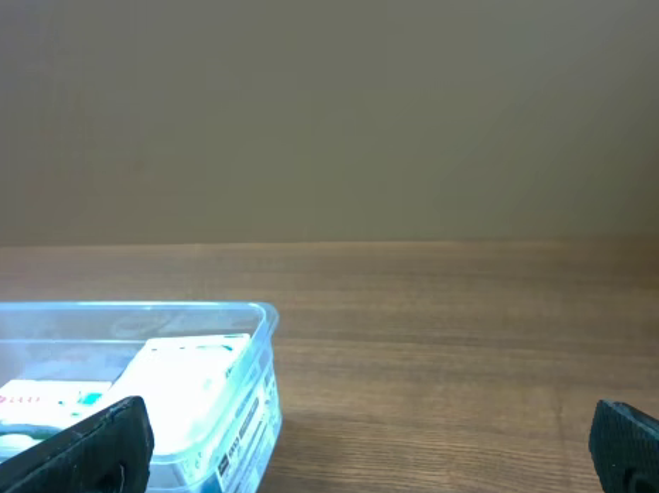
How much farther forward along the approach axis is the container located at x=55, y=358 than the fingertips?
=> approximately 228 mm
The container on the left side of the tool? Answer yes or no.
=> yes
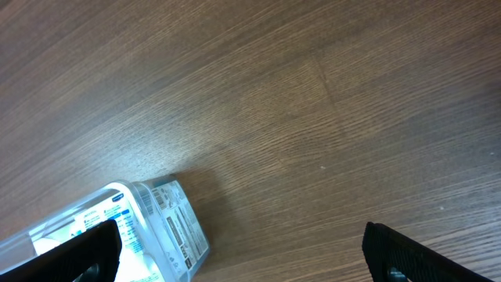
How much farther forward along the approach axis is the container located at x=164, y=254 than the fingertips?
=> approximately 95 mm
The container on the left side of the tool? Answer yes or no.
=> yes
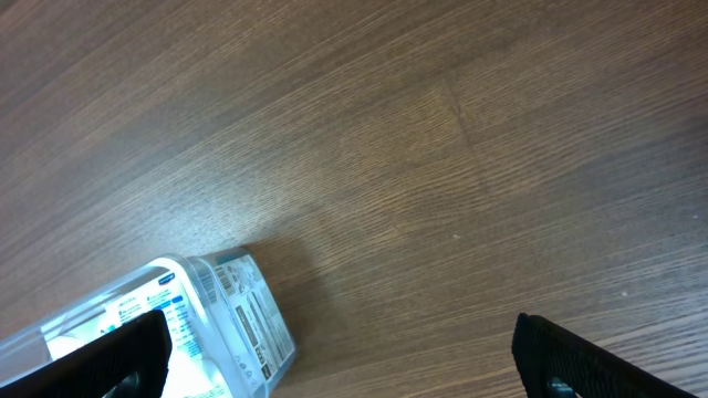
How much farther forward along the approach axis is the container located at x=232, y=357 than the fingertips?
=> approximately 96 mm
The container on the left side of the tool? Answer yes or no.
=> yes
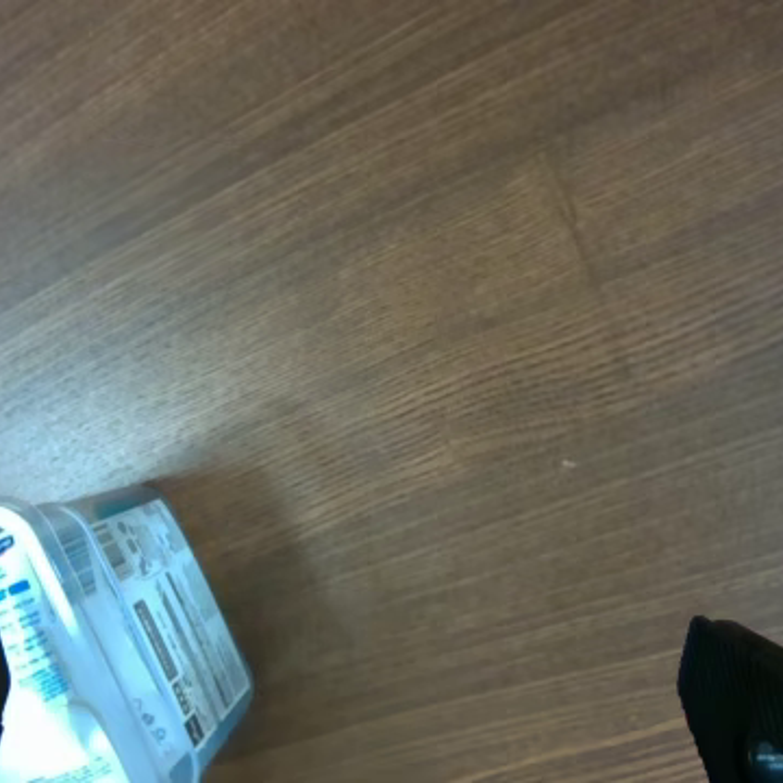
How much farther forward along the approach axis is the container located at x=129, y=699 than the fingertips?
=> approximately 97 mm
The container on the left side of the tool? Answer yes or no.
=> yes
